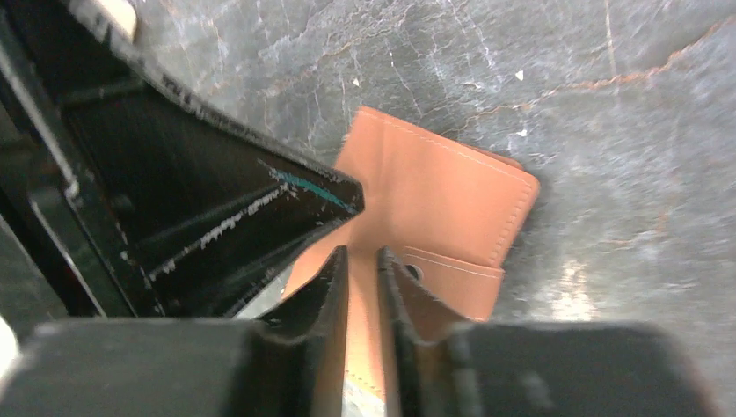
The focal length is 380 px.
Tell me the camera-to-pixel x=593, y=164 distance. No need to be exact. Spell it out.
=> One hundred forty-two millimetres.
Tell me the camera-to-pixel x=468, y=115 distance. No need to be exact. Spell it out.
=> One hundred sixty millimetres.
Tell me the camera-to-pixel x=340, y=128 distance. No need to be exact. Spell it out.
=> One hundred eighty-one millimetres.
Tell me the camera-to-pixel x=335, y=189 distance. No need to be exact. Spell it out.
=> One hundred thirty-six millimetres.
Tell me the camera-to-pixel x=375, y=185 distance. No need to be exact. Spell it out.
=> One hundred fifty-six millimetres.
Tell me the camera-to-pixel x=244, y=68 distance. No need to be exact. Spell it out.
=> Two hundred five millimetres.
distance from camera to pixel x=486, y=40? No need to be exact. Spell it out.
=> One hundred fifty-nine millimetres.
